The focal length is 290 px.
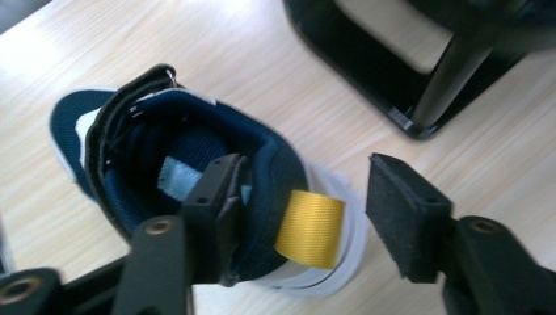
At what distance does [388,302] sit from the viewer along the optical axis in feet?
0.540

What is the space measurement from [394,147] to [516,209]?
7.7cm

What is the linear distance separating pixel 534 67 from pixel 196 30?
257 millimetres

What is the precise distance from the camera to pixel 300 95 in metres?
0.214

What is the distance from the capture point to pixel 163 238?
0.208 feet

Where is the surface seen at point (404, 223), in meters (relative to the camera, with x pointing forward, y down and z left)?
(0.078, 0.018, -0.035)

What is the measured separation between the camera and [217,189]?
0.252ft

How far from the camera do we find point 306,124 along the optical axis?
0.677ft

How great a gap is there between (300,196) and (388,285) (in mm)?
113

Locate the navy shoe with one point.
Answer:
(197,171)

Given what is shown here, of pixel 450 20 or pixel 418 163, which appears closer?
pixel 450 20

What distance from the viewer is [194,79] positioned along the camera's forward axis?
0.235m

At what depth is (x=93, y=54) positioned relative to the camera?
0.865 feet

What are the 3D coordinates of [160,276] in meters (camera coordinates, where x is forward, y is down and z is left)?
(0.053, 0.022, 0.022)

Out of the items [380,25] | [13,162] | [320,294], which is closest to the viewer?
[320,294]

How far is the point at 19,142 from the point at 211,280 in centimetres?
27.6

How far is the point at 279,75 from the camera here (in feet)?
0.727

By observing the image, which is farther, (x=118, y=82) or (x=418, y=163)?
(x=118, y=82)
